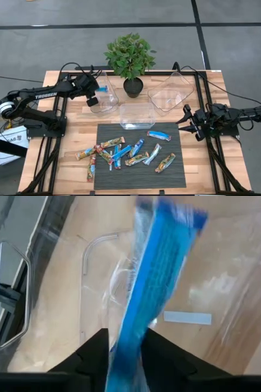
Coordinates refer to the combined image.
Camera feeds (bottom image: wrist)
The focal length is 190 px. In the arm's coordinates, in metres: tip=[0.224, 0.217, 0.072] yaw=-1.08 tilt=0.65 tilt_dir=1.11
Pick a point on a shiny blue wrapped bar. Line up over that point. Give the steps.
Shiny blue wrapped bar: at (155, 289)
Where the gripper would land: (126, 337)
Offset right in the image ≈ 0.019 m
Offset up in the image ≈ 0.024 m
Image right, in the arm's axes = (cos(yaw), sin(yaw)) = (cos(-1.08), sin(-1.08)) = (0.471, -0.882)
Image up, in the arm's axes = (-sin(yaw), cos(yaw)) = (0.882, 0.471)
Move = offset right × image right + offset up × image up = 0.019 × (0.471, -0.882) + 0.024 × (0.882, 0.471) = (0.030, -0.005) m
Goal = tip + move = (0.224, 0.217) + (0.030, -0.005) = (0.254, 0.212) m
Distance to move = √(0.030² + (-0.005)²) = 0.030 m
Lined up already (within 0.02 m)? 0.030 ≥ 0.02, so no
